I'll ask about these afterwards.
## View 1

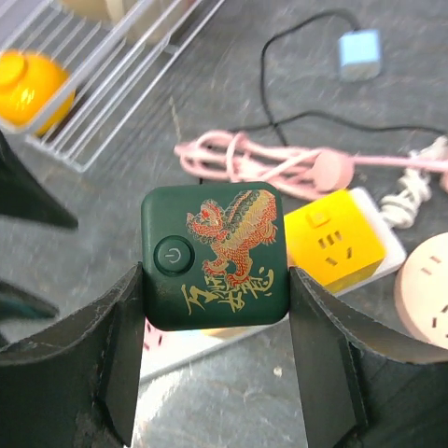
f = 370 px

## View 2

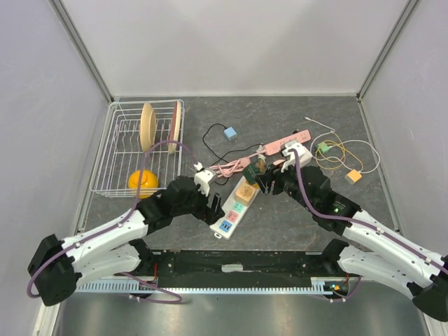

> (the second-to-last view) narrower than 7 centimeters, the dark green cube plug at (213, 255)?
yes
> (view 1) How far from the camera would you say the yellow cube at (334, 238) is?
Depth: 25.7 centimeters.
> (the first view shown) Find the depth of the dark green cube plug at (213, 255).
I'd say 13.9 centimeters.
